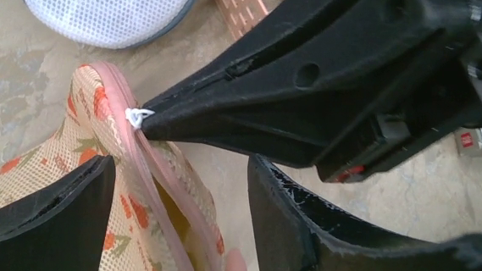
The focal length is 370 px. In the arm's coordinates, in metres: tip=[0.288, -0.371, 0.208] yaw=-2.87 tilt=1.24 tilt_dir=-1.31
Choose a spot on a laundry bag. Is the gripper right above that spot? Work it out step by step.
Laundry bag: pixel (154, 207)
Where the gripper would land: (179, 166)
Error right in the picture ≈ -0.010 m
Error up in the picture ≈ -0.017 m
Picture right, in the arm's axes = (cos(yaw), sin(yaw)) = (cos(-2.87), sin(-2.87)) = (-0.963, -0.268)
Picture up, in the arm's axes = (-sin(yaw), cos(yaw)) = (0.268, -0.963)
Move = error right * picture right + error up * picture up = -0.010 * (-0.963, -0.268) + (-0.017) * (0.268, -0.963) = (0.005, 0.019) m
Goal = tip + move = (0.288, -0.371) + (0.005, 0.019) = (0.293, -0.352) m
Distance to move = sqrt(0.005^2 + 0.019^2) = 0.01965 m
Lined up (within 0.02 m)? 0.01965 < 0.02, so yes
